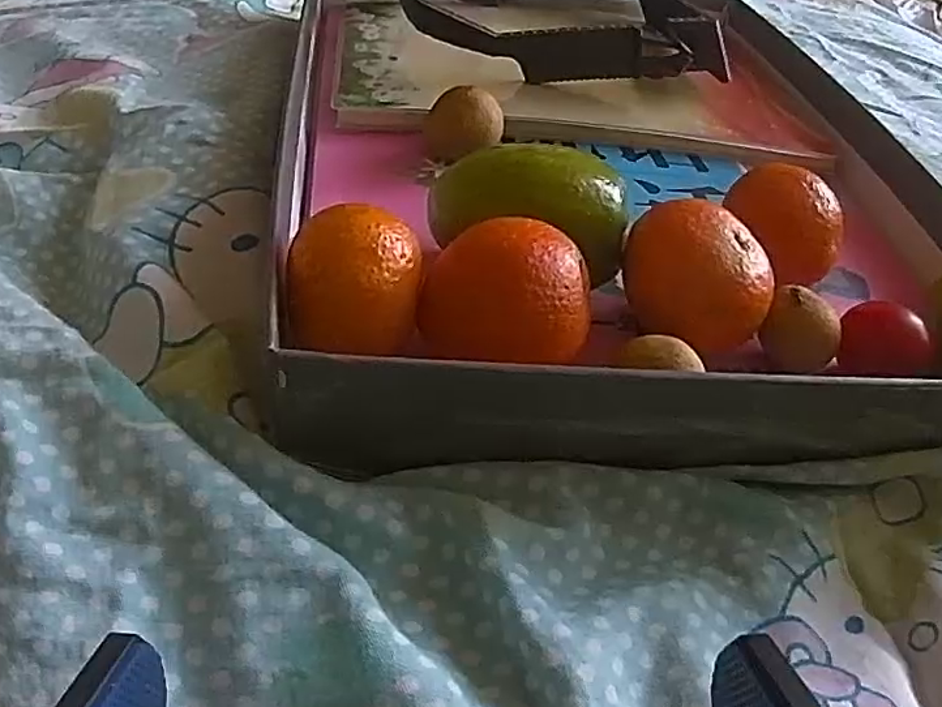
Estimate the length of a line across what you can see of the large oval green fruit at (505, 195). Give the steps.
Actual size ≈ 5.2 cm
Edge pixels: (434, 176), (626, 227)
Apparent size = √((626 - 434)² + (227 - 176)²) = 199 px
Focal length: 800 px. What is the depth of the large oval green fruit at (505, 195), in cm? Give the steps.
Depth = focal length × actual size / apparent size = 800 × 5.2 / 199 = 20.9 cm
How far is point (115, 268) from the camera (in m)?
0.197
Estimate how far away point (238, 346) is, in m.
0.184
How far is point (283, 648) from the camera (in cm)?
13.3
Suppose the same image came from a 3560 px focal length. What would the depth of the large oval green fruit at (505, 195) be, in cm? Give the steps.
Depth = focal length × actual size / apparent size = 3560 × 5.2 / 199 = 93.0 cm
